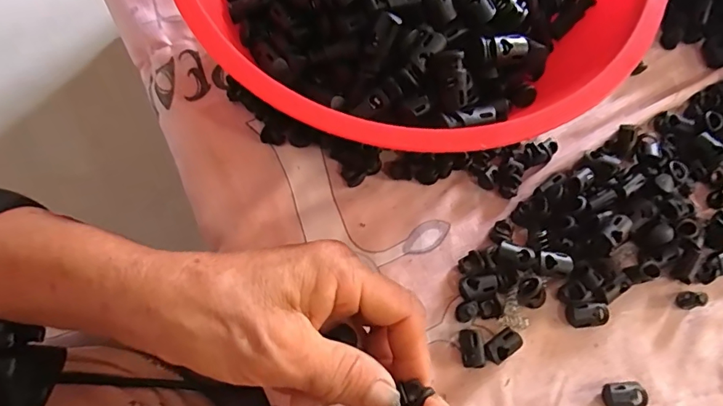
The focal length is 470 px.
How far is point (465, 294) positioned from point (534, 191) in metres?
0.076

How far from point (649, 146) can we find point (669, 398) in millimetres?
145

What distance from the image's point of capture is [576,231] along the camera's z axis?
0.267 m

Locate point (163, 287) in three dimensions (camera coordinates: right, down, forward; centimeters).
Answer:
(-7.5, 3.2, 17.9)

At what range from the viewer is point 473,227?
0.281 m

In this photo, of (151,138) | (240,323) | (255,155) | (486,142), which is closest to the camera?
(240,323)

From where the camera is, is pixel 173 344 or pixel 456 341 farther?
pixel 456 341

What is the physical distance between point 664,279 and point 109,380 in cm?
34.1

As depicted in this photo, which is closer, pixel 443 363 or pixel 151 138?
pixel 443 363

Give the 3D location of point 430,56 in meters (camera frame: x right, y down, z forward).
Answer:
(0.033, -0.070, 0.227)

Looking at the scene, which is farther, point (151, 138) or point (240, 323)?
point (151, 138)

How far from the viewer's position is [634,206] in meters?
0.271

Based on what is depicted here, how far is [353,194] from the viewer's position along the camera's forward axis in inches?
11.10

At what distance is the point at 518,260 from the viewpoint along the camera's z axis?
0.879ft

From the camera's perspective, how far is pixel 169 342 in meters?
0.178

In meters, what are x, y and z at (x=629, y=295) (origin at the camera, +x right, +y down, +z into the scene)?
(0.156, 0.054, 0.274)

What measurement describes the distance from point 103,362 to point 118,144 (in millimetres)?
652

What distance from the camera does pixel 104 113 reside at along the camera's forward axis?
0.815 m

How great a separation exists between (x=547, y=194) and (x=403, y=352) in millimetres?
133

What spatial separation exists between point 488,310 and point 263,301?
0.138 m

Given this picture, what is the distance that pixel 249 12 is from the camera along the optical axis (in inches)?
9.62

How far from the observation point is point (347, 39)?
0.751ft

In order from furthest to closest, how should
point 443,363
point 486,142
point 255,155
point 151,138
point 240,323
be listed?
point 151,138, point 255,155, point 443,363, point 486,142, point 240,323
